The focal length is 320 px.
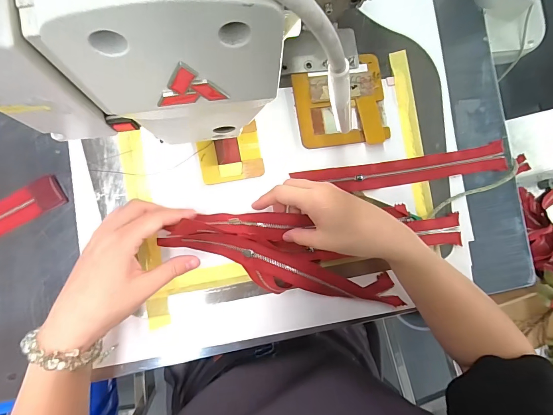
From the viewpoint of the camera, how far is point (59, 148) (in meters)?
0.344

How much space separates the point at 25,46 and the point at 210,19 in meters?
0.078

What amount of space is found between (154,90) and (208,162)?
19.7cm

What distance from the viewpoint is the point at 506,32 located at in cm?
58.7

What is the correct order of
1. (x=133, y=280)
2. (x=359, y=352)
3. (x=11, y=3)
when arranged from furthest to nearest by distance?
1. (x=359, y=352)
2. (x=133, y=280)
3. (x=11, y=3)

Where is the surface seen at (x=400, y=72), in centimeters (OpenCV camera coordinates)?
(16.1, -17.6, 41.1)

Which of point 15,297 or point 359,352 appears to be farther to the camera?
point 359,352

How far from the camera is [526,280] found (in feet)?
1.395

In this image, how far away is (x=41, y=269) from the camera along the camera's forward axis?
0.335 metres

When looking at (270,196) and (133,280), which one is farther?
(270,196)

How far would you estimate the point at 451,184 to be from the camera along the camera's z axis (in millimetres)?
411

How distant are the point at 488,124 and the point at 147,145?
1.430 ft

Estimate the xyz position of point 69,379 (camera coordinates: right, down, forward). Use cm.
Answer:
(-16.4, 13.6, 25.1)

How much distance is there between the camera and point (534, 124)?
0.790 m

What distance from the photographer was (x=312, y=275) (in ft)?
1.166

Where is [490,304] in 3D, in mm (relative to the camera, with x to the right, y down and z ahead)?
(220, 99, 326)

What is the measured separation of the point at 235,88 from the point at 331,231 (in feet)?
0.573

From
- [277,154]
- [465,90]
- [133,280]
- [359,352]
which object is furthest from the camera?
[359,352]

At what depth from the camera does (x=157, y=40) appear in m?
0.131

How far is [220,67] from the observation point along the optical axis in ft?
0.510

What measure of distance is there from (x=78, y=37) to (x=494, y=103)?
0.486 metres

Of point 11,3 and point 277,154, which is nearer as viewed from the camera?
point 11,3

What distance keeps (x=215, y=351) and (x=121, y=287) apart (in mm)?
159
